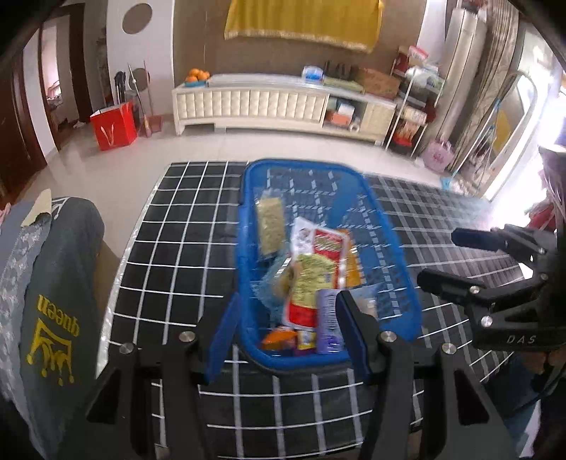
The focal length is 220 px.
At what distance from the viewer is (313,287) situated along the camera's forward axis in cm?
26.3

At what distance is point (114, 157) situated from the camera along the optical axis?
120.9 cm

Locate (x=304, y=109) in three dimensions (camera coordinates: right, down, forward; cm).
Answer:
(13.0, -93.2, 139.0)

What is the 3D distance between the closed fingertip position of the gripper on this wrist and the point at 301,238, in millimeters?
157

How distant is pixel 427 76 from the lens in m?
1.06

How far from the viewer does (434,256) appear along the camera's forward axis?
39.4 cm

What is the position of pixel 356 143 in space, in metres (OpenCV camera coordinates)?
(0.575, -0.771, 1.601)

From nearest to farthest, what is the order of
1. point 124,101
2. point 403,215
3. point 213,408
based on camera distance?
point 213,408 < point 403,215 < point 124,101

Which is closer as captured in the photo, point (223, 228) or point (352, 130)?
point (223, 228)

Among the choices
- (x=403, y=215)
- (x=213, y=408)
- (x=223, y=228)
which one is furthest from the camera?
(x=403, y=215)

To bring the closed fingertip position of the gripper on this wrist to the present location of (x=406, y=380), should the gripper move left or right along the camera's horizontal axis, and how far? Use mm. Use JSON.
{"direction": "right", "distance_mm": 39}

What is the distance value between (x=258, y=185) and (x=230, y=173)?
205mm

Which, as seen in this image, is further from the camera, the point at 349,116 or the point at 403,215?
the point at 349,116

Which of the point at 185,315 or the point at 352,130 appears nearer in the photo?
the point at 185,315

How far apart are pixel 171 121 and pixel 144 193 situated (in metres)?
1.02

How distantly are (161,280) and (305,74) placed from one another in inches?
63.71

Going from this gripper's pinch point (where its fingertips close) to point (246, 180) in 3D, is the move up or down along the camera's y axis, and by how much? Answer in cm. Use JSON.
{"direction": "up", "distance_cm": 10.6}

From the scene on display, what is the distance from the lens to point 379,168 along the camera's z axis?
4.641 feet

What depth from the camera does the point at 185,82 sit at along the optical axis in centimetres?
115.8

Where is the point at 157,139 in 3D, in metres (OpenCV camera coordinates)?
(-1.021, -0.773, 1.366)

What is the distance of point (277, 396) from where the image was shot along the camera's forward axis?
0.716ft

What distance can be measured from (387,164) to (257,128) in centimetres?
103.6

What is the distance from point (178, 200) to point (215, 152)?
103.0cm

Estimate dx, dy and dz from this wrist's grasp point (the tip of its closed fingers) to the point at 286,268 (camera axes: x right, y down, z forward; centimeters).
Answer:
(0.0, 0.4, 14.1)

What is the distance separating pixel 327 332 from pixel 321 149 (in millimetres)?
1431

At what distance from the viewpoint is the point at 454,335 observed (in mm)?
280

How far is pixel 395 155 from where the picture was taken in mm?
1607
